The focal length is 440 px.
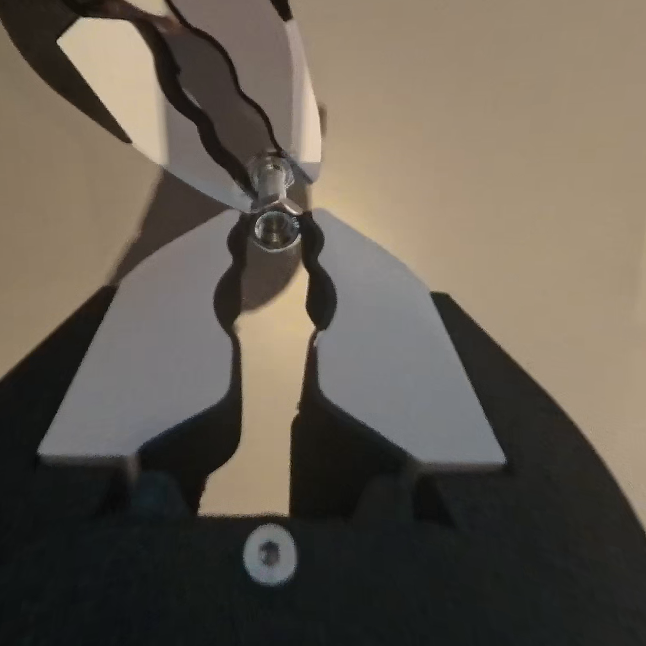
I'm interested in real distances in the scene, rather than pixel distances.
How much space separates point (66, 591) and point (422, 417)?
51 mm

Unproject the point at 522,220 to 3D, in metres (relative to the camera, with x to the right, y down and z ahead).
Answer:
(0.132, -0.074, 0.308)

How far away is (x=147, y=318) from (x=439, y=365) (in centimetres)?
5.4

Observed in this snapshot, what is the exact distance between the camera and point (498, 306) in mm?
330

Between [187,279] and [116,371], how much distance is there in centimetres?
2.7

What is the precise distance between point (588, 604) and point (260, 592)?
3.6 cm

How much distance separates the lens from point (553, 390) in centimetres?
35.9

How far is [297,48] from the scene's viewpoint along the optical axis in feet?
0.43

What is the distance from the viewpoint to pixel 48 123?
9.87 inches

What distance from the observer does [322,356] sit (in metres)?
0.08

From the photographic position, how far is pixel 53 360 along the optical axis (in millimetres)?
74

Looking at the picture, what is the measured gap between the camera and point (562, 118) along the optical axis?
0.933 feet

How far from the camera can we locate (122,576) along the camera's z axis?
5.1 cm

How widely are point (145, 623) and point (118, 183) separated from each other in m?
0.28

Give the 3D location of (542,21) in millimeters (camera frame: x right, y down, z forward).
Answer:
(134, -188, 261)

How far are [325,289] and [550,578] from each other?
0.187 feet

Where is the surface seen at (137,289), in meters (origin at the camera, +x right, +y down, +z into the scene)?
(-0.039, -0.008, 0.090)

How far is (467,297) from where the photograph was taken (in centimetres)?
32.5
